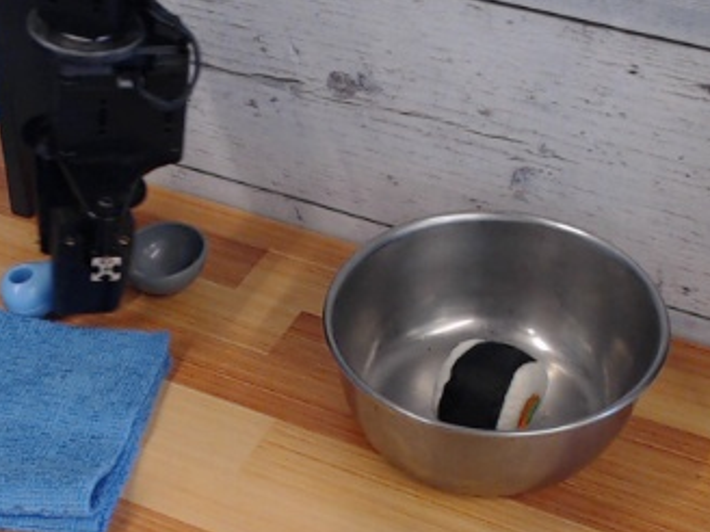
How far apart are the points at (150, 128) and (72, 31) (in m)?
0.046
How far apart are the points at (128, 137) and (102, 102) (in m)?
0.018
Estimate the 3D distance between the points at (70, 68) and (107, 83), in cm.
1.4
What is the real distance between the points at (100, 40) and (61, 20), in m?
0.014
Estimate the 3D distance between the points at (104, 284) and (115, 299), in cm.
0.7
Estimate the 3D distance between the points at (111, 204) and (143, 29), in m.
0.063
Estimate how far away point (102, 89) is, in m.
0.462
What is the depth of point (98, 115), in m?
0.469
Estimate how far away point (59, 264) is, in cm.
48.4
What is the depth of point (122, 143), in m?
0.480
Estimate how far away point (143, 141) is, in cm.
48.2
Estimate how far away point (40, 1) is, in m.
0.444
